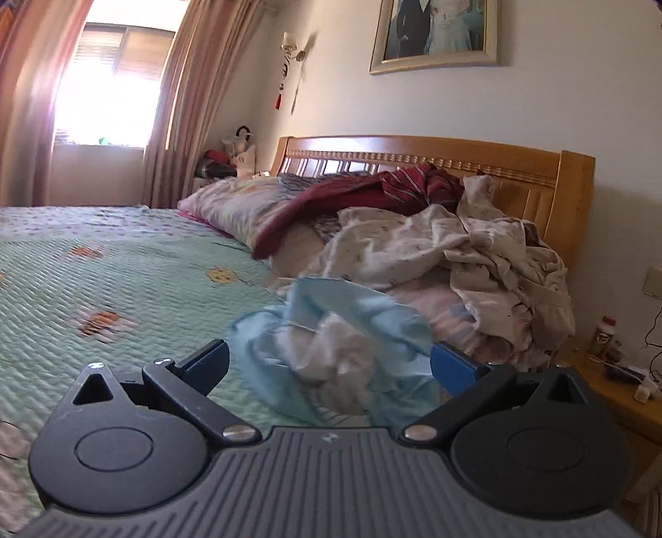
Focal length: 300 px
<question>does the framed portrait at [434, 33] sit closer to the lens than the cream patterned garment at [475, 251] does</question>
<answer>no</answer>
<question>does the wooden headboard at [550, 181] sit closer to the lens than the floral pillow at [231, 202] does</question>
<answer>yes</answer>
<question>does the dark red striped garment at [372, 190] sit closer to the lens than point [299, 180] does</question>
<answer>yes</answer>
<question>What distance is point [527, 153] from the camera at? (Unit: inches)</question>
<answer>approximately 30.2 in</answer>
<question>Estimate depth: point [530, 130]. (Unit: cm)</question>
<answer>approximately 88.8 cm</answer>
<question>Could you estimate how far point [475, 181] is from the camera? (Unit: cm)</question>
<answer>approximately 62.8 cm</answer>
